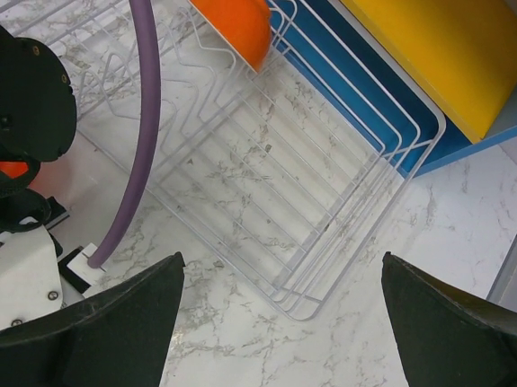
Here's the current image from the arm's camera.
On which side of the orange bowl at (240, 21) does the gripper appear in the picture, right or left?
right
To get to the dish rack at (280, 177), what vertical direction in the photo does the orange bowl at (240, 21) need to move in?
down
